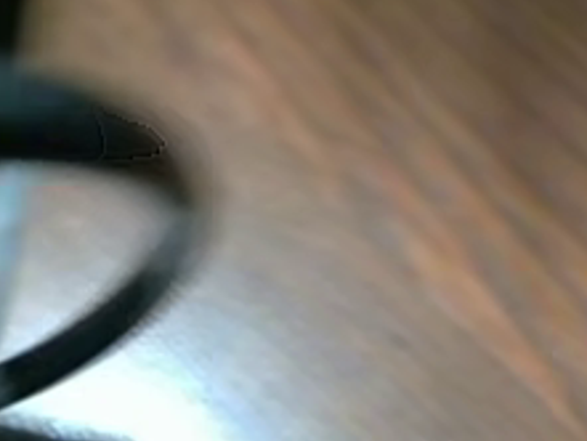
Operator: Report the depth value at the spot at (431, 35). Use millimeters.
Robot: 281 mm
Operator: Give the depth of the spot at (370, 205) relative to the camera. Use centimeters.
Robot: 27.9 cm
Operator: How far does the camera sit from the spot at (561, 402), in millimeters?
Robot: 263 mm
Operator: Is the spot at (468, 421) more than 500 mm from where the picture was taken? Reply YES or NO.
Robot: NO
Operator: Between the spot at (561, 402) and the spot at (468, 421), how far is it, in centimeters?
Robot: 2.7 cm
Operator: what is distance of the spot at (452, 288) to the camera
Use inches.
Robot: 10.7 in
